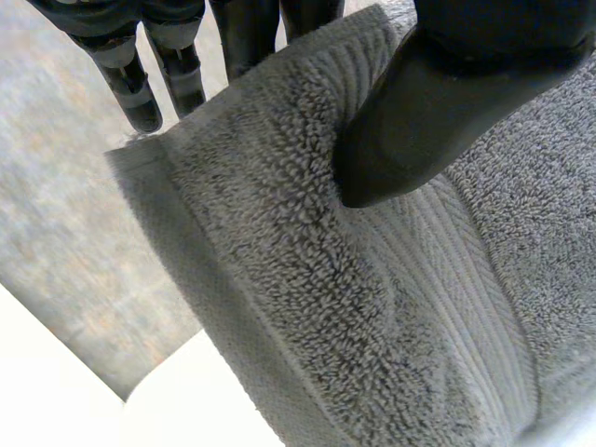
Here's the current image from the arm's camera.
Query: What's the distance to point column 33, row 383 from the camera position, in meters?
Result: 0.517 m
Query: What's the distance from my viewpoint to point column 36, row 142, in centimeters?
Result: 56.2 cm
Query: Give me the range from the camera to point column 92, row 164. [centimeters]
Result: 59.3 cm
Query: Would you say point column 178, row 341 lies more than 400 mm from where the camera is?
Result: yes
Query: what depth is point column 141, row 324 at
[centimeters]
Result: 64.7 cm
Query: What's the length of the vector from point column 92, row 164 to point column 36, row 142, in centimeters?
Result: 8.2 cm
